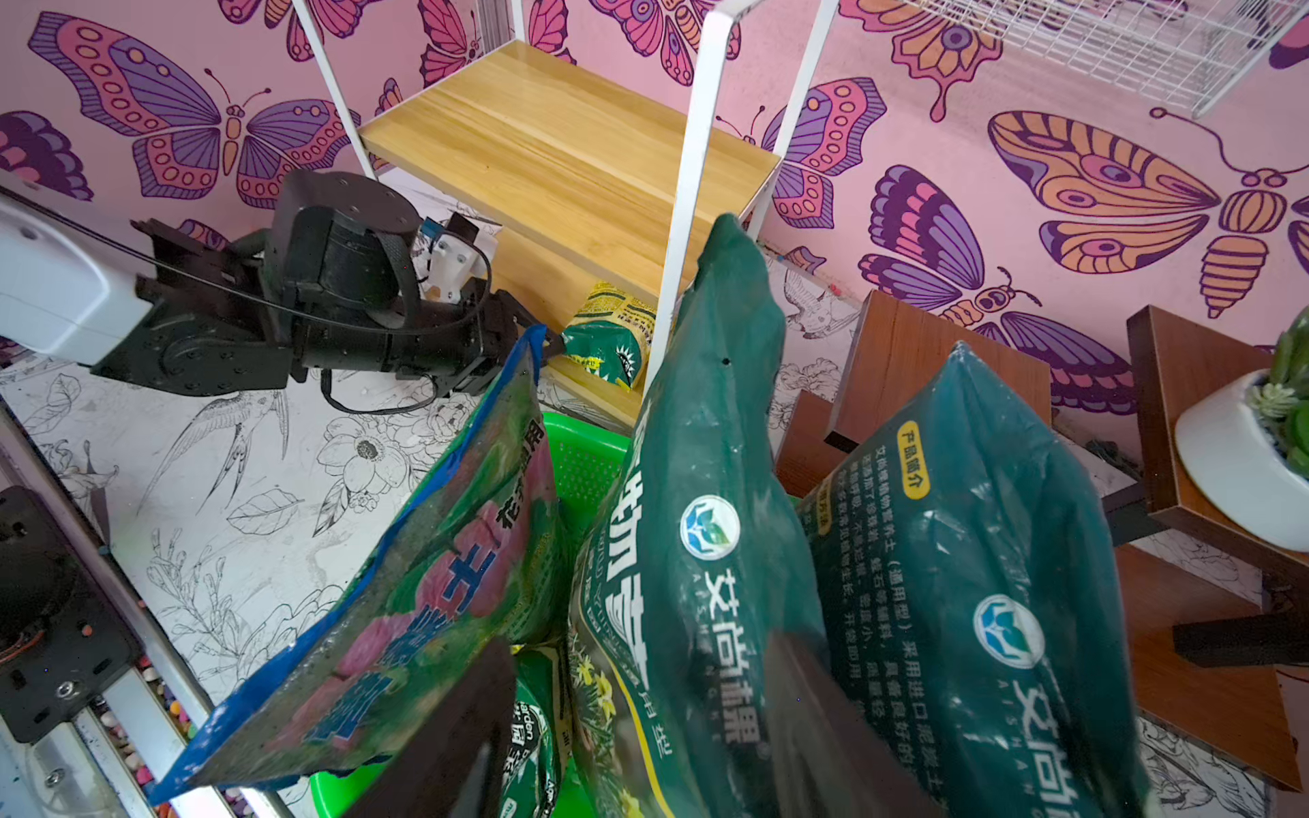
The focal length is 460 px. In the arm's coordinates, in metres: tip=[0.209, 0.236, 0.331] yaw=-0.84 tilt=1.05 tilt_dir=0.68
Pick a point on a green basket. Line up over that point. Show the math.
Green basket: pixel (588, 452)
Where the gripper would land: (624, 690)
Offset right in the picture ~ -0.026 m
Offset up in the picture ~ 0.174 m
Picture right, in the arm's axes = (cos(yaw), sin(yaw)) = (cos(-0.84), sin(-0.84)) = (0.667, -0.745)
Picture up, in the arm's axes = (-sin(yaw), cos(yaw)) = (0.745, 0.667)
Move = offset right * picture right + offset up * picture up = -0.026 * (0.667, -0.745) + 0.174 * (0.745, 0.667) = (0.112, 0.135) m
Target = tip + move = (0.209, 0.236) + (0.112, 0.135) = (0.321, 0.371) m
Length of the move = sqrt(0.112**2 + 0.135**2) = 0.175 m
Lined up already (within 0.02 m)? 0.175 >= 0.02, so no
